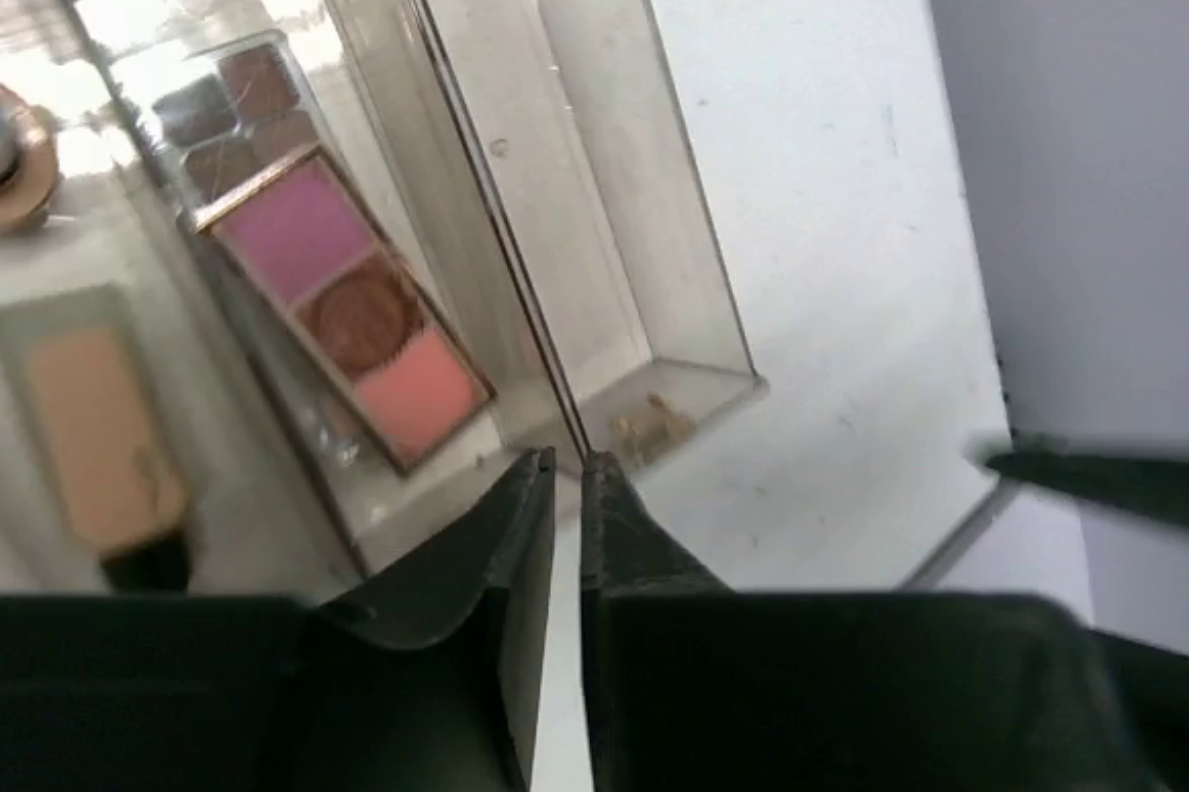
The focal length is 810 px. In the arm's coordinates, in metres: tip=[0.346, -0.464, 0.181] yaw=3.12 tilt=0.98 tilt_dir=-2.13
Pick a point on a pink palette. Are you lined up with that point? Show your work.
Pink palette: pixel (297, 230)
Spot straight below the gripper: (329, 397)
Error right in the picture ≈ -0.009 m
Error up in the picture ≈ 0.053 m
Picture right, in the arm's axes = (cos(yaw), sin(yaw)) = (cos(3.12), sin(3.12)) = (-1.000, 0.022)
Picture up, in the arm's axes = (-sin(yaw), cos(yaw)) = (-0.022, -1.000)
Move = error right * picture right + error up * picture up = -0.009 * (-1.000, 0.022) + 0.053 * (-0.022, -1.000) = (0.008, -0.053) m
Goal = tip + move = (0.346, -0.464) + (0.008, -0.053) = (0.354, -0.517) m
Length of the move = sqrt(0.008^2 + (-0.053)^2) = 0.054 m
Lined up (within 0.02 m)? 0.054 >= 0.02, so no
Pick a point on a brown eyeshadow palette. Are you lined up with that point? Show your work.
Brown eyeshadow palette: pixel (248, 111)
Spot straight below the gripper: (329, 397)
Error right in the picture ≈ -0.019 m
Error up in the picture ≈ 0.090 m
Picture right, in the arm's axes = (cos(yaw), sin(yaw)) = (cos(3.12), sin(3.12)) = (-1.000, 0.022)
Picture up, in the arm's axes = (-sin(yaw), cos(yaw)) = (-0.022, -1.000)
Move = error right * picture right + error up * picture up = -0.019 * (-1.000, 0.022) + 0.090 * (-0.022, -1.000) = (0.017, -0.090) m
Goal = tip + move = (0.346, -0.464) + (0.017, -0.090) = (0.363, -0.554) m
Length of the move = sqrt(0.017^2 + (-0.090)^2) = 0.092 m
Lined up (within 0.02 m)? 0.092 >= 0.02, so no
